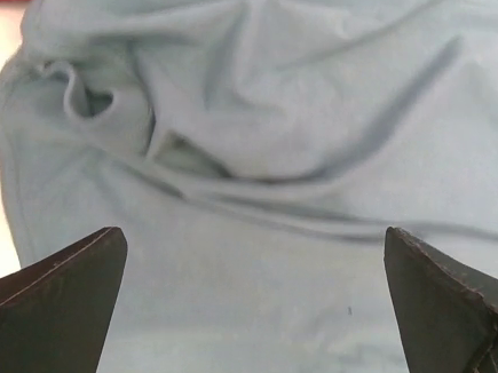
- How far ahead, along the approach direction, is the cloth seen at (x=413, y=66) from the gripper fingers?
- 15.7 cm along the approach axis.
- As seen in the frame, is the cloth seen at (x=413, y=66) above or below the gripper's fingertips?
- The cloth seen at (x=413, y=66) appears above the gripper's fingertips in the frame.
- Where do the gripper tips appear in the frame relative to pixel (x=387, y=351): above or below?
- In the frame, the gripper tips are above pixel (x=387, y=351).
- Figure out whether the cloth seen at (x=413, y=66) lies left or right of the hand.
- That's right.
